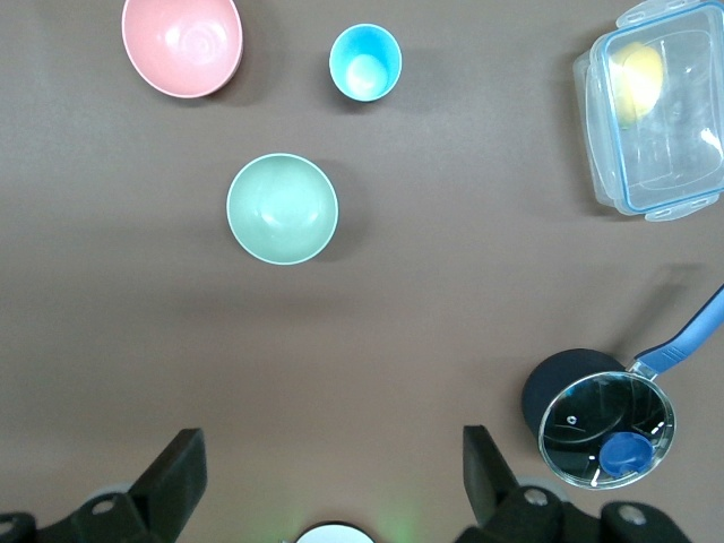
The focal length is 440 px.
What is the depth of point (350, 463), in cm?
67.8
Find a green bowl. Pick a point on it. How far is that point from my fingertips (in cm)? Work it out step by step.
Where the fingertips would meet: pixel (336, 432), depth ≈ 16.4 cm
Green bowl: pixel (283, 209), depth ≈ 56.9 cm
Ahead = object depth - fingertip depth = 56.9 - 16.4 = 40.5 cm
Right of the fingertips ≈ -9.5 cm
Down from the fingertips ≈ -14.2 cm
Straight-line distance = √(ahead² + right² + down²) = √(40.5² + (-9.5)² + (-14.2)²) = 44.0 cm
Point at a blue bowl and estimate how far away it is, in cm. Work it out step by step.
Position in the image: (365, 57)
Edges: (329, 62), (401, 62)
Apparent size = 401 - 329 = 72 px
True size ≈ 8.3 cm
Distance from the camera = focal length · true size / apparent size = 440 · 8.3 / 72 = 50.7 cm
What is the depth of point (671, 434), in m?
0.577
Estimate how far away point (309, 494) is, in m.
0.695
